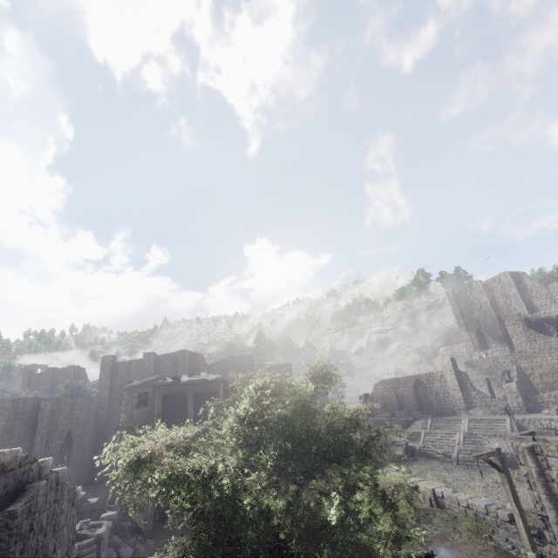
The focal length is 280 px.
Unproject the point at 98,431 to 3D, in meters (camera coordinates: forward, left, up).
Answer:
(31.62, 20.41, -17.25)

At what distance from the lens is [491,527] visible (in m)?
14.8

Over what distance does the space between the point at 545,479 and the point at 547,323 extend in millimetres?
37375

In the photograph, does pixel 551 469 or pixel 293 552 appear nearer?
pixel 293 552

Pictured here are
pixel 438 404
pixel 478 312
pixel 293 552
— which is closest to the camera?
pixel 293 552

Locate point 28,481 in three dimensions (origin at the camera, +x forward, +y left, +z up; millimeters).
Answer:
(7152, 6426, -5197)

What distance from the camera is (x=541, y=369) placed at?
35.1m

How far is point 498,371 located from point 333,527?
4985cm

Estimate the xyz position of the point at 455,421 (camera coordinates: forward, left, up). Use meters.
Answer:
(29.62, -18.75, -15.14)

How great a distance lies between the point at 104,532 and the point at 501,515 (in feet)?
63.9

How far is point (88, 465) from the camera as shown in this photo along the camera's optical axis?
29484mm

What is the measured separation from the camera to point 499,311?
155 feet

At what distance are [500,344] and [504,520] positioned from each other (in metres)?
41.0

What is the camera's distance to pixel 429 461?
26141mm

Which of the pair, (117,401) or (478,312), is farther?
(478,312)

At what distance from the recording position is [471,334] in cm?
5031

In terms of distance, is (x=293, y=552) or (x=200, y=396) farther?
(x=200, y=396)

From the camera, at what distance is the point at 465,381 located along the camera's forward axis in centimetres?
3284

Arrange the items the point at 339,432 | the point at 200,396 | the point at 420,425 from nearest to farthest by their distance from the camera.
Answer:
1. the point at 339,432
2. the point at 200,396
3. the point at 420,425

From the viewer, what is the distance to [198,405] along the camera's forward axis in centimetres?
2286

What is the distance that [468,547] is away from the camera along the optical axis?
1362 cm

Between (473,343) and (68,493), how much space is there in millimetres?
58254

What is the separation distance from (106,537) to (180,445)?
1390cm
